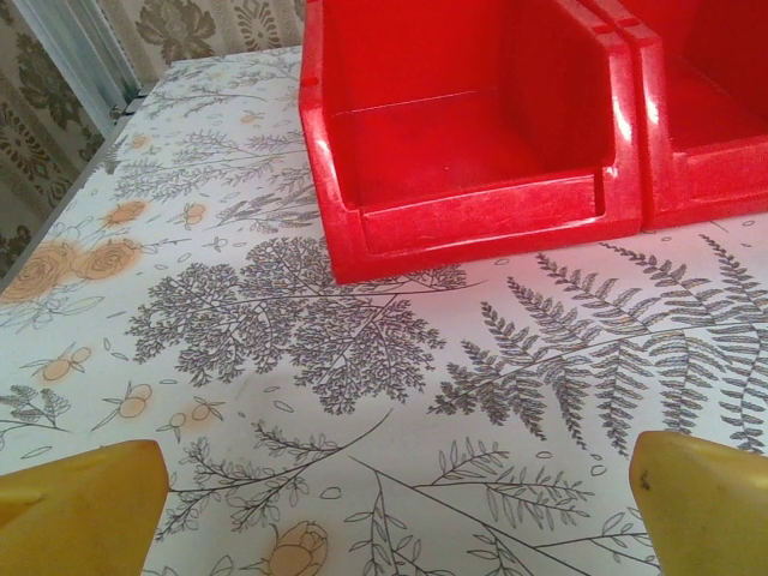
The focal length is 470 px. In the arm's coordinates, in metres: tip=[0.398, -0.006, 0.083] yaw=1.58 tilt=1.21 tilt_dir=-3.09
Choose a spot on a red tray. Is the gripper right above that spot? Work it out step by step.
Red tray: at (471, 131)
Spot straight below the gripper: (423, 549)
Offset right in the image ~ 0.042 m
Offset up in the image ~ 0.221 m
Image right, in the arm's axes = (cos(yaw), sin(yaw)) = (cos(1.58), sin(1.58)) = (-0.009, 1.000)
Image up, in the arm's axes = (-sin(yaw), cos(yaw)) = (-1.000, -0.009)
Move = offset right * image right + offset up * image up = 0.042 * (-0.009, 1.000) + 0.221 * (-1.000, -0.009) = (-0.221, 0.040) m
Target = tip + move = (0.398, -0.006) + (-0.221, 0.040) = (0.177, 0.034) m
Length of the move = sqrt((-0.221)**2 + 0.040**2) = 0.225 m
Lined up (within 0.02 m)? 0.225 >= 0.02, so no
